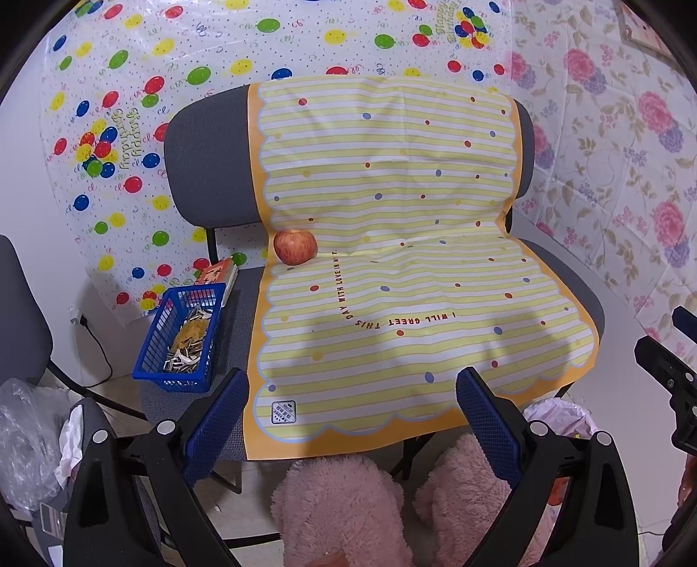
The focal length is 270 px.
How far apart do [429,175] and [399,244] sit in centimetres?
15.8

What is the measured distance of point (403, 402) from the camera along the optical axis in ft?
0.947

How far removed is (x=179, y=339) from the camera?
13.09 inches

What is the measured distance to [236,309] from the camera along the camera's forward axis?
1.363ft

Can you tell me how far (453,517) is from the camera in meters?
0.220

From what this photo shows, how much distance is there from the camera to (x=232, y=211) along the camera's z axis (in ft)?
1.501

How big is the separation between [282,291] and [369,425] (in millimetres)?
266

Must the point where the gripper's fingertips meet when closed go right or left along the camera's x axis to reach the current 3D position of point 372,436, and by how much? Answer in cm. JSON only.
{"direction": "right", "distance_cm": 2.4}

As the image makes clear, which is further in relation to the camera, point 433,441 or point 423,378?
point 433,441

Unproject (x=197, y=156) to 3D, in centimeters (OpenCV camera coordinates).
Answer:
(-28.5, -26.1, 38.9)

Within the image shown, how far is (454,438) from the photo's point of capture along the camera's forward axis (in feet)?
2.157

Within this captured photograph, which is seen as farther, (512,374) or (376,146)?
(376,146)

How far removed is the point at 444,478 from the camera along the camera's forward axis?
26.7 centimetres

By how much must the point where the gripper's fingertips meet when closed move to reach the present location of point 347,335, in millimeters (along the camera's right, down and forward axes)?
(-4, 16, 228)

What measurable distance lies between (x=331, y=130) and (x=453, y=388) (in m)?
0.446

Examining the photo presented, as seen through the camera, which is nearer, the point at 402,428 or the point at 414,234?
the point at 402,428

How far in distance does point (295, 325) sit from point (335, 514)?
261 mm

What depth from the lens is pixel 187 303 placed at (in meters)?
0.375

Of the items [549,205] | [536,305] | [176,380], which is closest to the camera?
[176,380]

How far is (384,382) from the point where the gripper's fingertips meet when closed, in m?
0.189

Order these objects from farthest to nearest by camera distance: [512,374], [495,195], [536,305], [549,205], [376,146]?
[549,205] → [495,195] → [376,146] → [536,305] → [512,374]

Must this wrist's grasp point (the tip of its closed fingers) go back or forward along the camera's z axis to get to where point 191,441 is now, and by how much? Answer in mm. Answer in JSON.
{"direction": "back", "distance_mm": 70}

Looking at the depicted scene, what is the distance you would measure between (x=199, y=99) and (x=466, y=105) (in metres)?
0.562

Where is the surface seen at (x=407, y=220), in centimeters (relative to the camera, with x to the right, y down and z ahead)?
(11.8, -16.1, 54.2)

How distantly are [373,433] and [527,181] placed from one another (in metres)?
0.637

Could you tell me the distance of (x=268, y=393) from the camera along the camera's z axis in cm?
30.0

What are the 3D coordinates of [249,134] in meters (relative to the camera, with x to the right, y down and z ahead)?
(-0.180, -0.288, 0.390)
